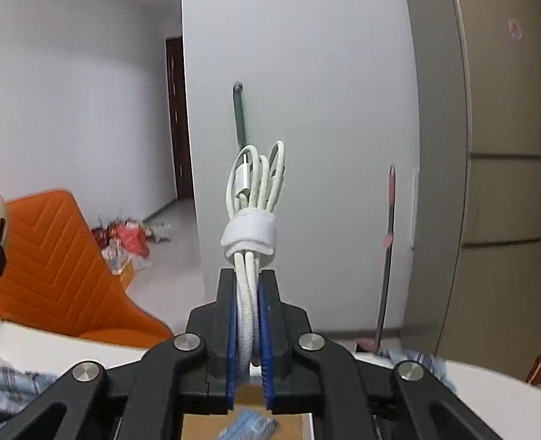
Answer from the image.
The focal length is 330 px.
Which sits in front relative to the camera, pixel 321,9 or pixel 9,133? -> pixel 321,9
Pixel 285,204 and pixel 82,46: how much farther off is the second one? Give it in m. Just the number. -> 0.77
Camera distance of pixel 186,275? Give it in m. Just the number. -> 2.32
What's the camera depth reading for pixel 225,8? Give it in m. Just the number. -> 1.13
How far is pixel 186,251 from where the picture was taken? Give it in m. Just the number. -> 2.73
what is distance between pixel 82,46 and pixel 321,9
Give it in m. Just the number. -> 2.15
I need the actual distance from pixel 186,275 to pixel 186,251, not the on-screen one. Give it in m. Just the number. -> 0.44
